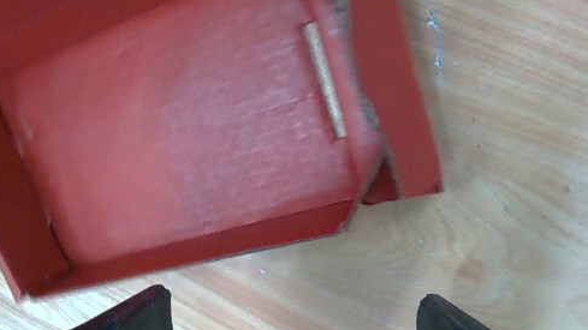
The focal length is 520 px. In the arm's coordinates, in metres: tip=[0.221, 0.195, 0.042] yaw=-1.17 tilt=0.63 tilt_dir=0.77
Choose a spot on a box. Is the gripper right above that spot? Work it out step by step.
Box: pixel (171, 93)
Spot straight below the gripper: (318, 265)
Error right in the image ≈ -0.049 m
Error up in the image ≈ 0.057 m
Image right, in the arm's axes = (cos(yaw), sin(yaw)) = (cos(-1.17), sin(-1.17)) = (0.390, -0.921)
Image up, in the arm's axes = (-sin(yaw), cos(yaw)) = (0.921, 0.390)
Move = error right * image right + error up * image up = -0.049 * (0.390, -0.921) + 0.057 * (0.921, 0.390) = (0.033, 0.067) m
New position = tip + move = (0.221, 0.195) + (0.033, 0.067) = (0.254, 0.262) m
Distance to move = sqrt(0.033^2 + 0.067^2) = 0.075 m
Lined up (within 0.02 m)? 0.075 >= 0.02, so no
